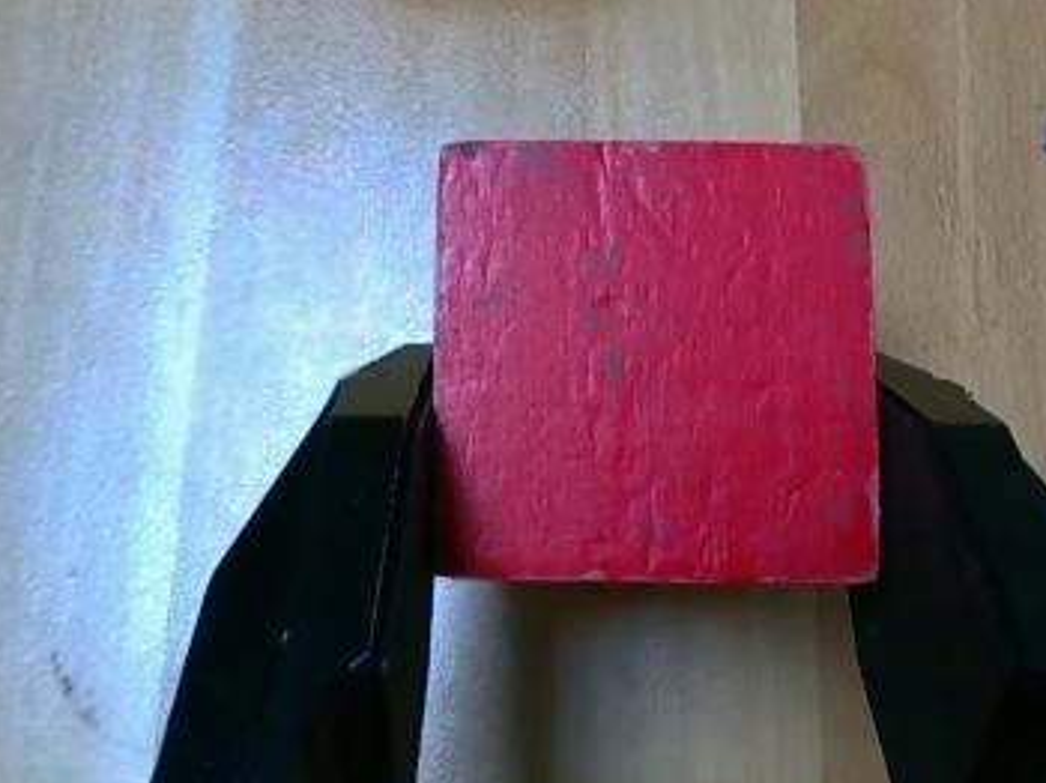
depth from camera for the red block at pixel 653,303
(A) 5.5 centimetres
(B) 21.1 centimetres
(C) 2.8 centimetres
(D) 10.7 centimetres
(D) 10.7 centimetres
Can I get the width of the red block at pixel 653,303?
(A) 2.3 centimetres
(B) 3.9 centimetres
(B) 3.9 centimetres
